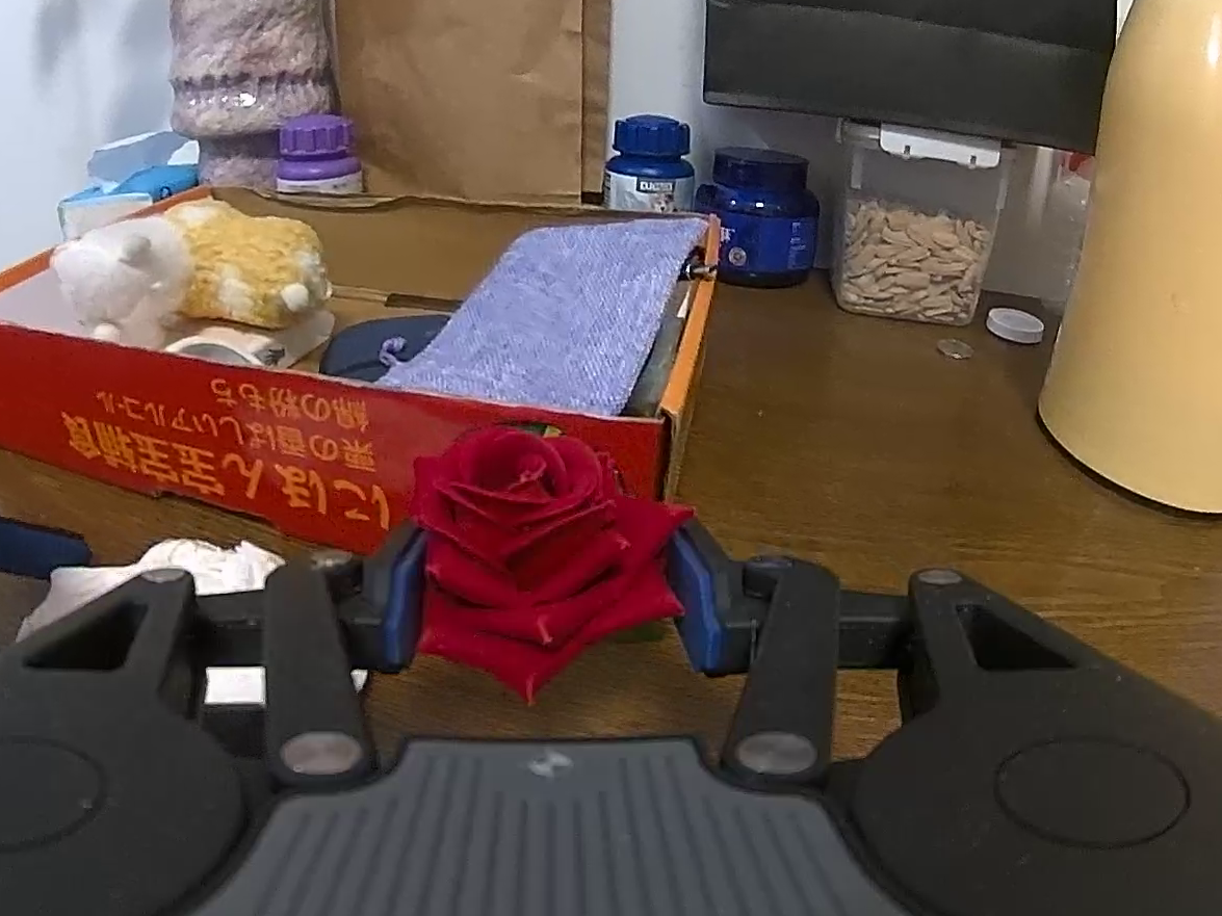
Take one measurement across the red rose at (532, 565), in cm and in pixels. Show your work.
Real size ≈ 3.8 cm
Edge pixels: (427, 553), (666, 582)
Size in pixels = √((666 − 427)² + (582 − 553)²) = 241 px
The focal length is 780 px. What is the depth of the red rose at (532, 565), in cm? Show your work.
Distance = focal length × real size / size in pixels = 780 × 3.8 / 241 = 12.3 cm
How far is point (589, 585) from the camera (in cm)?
11.8
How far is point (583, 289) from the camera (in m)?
0.318
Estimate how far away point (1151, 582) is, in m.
0.222
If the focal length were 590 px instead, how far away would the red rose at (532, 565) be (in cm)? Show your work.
Distance = focal length × real size / size in pixels = 590 × 3.8 / 241 = 9.3 cm
